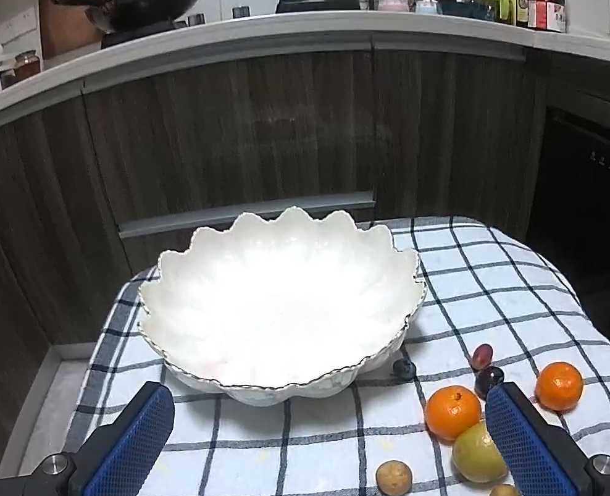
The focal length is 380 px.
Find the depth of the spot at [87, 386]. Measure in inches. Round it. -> 13 inches, roughly.
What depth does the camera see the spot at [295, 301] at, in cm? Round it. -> Depth: 43 centimeters.
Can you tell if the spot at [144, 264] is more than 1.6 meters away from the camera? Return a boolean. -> False
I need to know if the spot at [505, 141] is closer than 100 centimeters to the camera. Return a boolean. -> True
